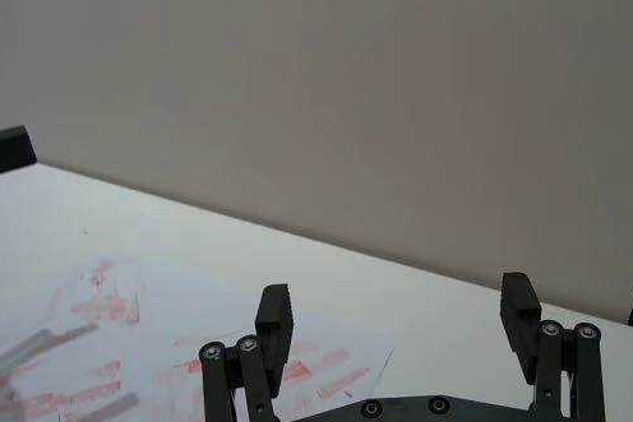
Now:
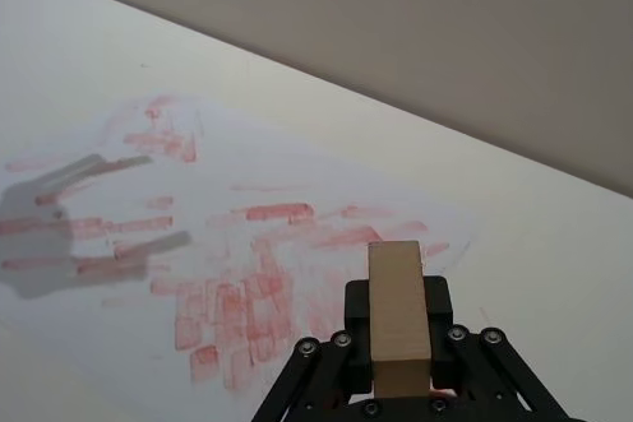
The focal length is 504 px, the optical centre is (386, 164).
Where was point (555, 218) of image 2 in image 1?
[459, 328]
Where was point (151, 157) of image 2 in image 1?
[97, 324]
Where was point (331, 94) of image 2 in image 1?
[260, 237]
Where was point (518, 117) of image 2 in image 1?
[422, 240]
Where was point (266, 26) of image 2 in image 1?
[197, 181]
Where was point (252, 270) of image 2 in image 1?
[195, 421]
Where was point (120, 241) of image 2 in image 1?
[72, 413]
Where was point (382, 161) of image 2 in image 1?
[307, 296]
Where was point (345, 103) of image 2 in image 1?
[273, 245]
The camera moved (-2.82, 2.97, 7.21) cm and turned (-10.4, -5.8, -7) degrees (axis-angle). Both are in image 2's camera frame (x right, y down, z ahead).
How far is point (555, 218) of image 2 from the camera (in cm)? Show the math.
Match in image 1: (459, 328)
Lens distortion: small
Corrected for the turn = (459, 328) rotated by (10.4, 5.8, 7) degrees = (493, 244)
Parallax in x = 493 - 555 = -62 px
Pixels from centre = 493 - 386 = 107 px
Depth = (focal length · move right - pixels from centre · move ahead) / parallax = (504 · (-2.82) - 107 · 7.21) / (-62) = (-1421.28 - 771.47) / (-62) = -2192.75 / (-62) = 35.4 cm
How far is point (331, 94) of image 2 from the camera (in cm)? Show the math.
Match in image 1: (260, 237)
Lens distortion: small
Corrected for the turn = (260, 237) rotated by (10.4, 5.8, 7) degrees = (312, 132)
Parallax in y = 132 - 94 = 38 px
Pixels from centre = 132 - 164 = -32 px
Depth = (focal length · move down - pixels from centre · move ahead) / parallax = (504 · 2.97 - (-32) · 7.21) / 38 = (1496.88 - (-230.72)) / 38 = 1727.6 / 38 = 45.5 cm
